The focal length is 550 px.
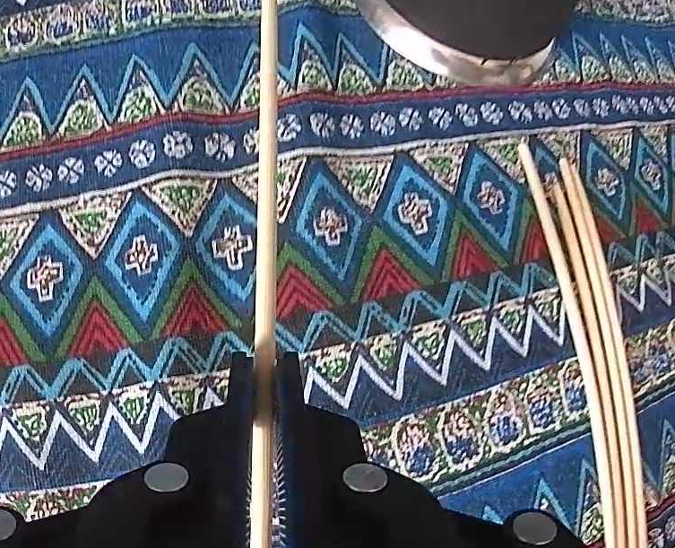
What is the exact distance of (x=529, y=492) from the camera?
0.197 m

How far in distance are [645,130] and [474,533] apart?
277 millimetres

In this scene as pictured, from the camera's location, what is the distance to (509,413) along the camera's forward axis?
20.5 centimetres

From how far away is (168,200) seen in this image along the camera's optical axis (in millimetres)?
195

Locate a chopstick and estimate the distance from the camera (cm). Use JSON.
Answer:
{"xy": [263, 233], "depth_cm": 13.7}

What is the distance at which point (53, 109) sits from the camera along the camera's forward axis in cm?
20.0

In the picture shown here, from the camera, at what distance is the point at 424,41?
241mm

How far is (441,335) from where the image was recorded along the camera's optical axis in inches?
8.17

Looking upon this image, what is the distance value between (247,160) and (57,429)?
0.124 m

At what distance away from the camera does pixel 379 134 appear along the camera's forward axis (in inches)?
9.04

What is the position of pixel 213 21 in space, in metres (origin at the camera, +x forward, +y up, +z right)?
(0.230, 0.116, -0.055)

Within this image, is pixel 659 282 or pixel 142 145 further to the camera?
pixel 659 282

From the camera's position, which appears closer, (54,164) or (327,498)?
(327,498)

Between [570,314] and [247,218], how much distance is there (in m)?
0.139

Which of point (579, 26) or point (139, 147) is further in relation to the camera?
point (579, 26)

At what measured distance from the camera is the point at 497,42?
0.764ft

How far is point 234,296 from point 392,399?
0.223 feet

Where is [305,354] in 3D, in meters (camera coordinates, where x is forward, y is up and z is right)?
(0.192, -0.028, -0.011)
